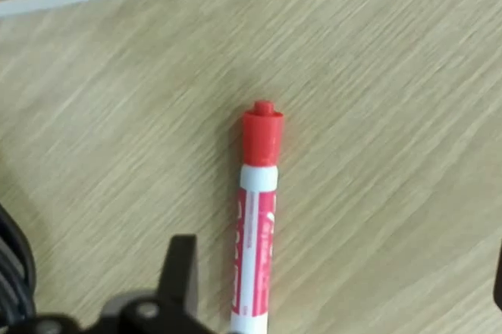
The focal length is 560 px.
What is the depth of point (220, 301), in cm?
27.8
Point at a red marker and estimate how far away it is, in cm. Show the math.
Position in the image: (261, 120)
Edges: (237, 221), (273, 223)
Span in pixels = sqrt((273 - 237)**2 + (223 - 221)**2) = 36 px
Physical span ~ 1.6 cm
Distance from the camera = focal length * physical span / span in pixels = 560 * 1.6 / 36 = 24.9 cm
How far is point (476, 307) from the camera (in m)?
0.294
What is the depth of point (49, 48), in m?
0.233
